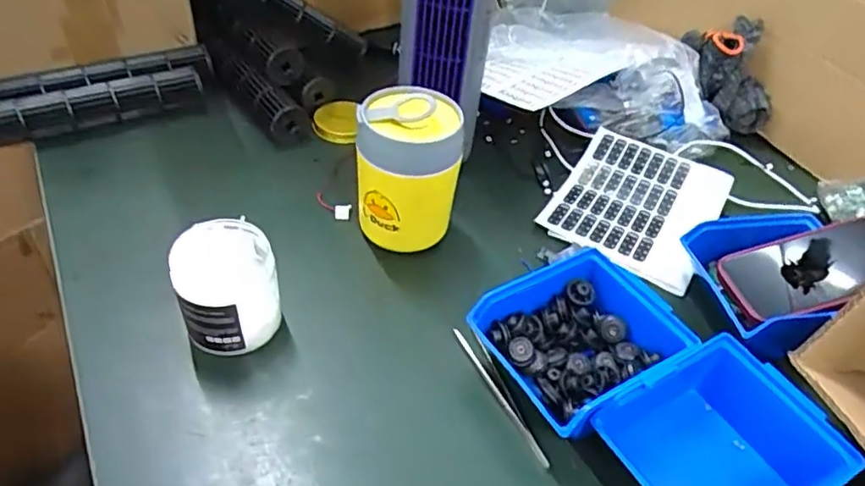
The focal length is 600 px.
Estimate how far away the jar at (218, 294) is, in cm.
47.1
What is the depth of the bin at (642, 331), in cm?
46.9
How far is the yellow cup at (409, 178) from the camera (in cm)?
54.6
